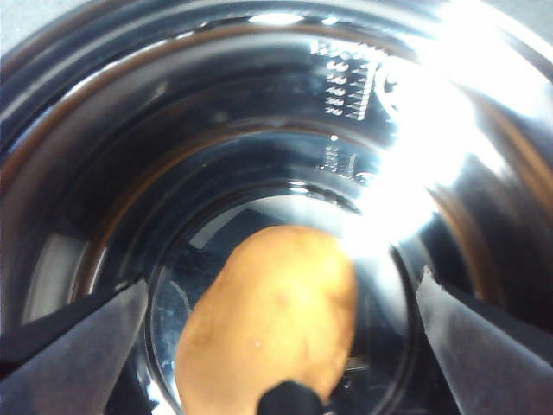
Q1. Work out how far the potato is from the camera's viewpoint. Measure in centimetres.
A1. 12.8 cm

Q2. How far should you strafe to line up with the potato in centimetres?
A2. 0.4 cm left

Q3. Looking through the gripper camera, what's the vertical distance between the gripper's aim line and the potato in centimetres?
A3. 1.0 cm down

